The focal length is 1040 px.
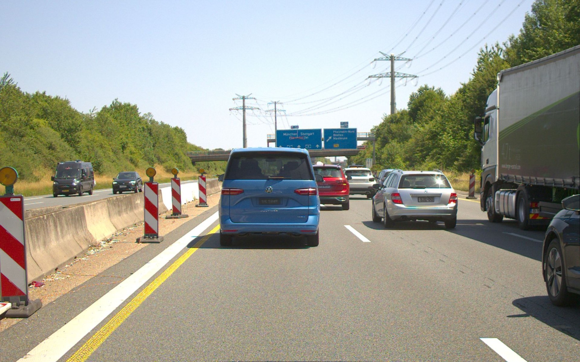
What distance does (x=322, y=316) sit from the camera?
1051 centimetres

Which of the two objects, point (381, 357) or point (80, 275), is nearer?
point (381, 357)

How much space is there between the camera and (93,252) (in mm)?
17798

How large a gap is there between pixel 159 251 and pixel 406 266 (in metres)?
4.84

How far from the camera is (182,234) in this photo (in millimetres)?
22598

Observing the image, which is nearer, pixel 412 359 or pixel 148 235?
pixel 412 359

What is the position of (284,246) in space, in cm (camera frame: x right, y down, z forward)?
(-7, 130, 1941)

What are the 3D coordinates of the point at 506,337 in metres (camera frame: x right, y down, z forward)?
(1.95, 1.42, 9.22)

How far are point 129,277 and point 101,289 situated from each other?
50.2 inches

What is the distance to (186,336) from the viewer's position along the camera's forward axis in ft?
30.6

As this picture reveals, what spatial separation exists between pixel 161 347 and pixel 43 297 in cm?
376

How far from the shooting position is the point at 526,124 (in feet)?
82.9

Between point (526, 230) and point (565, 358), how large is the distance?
16.9m

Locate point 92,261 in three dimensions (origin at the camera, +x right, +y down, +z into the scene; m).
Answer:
(-3.13, 1.34, 16.63)

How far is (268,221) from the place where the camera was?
18.8 metres

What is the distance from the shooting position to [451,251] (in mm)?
18590

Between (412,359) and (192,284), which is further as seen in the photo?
(192,284)

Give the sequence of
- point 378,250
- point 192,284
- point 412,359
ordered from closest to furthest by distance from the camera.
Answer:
point 412,359
point 192,284
point 378,250

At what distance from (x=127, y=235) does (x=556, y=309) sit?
13.4 metres

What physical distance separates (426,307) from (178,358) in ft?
12.6

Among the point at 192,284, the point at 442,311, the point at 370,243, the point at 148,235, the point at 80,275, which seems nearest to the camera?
the point at 442,311

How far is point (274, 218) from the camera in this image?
18.8 meters

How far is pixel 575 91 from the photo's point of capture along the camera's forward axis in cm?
2125
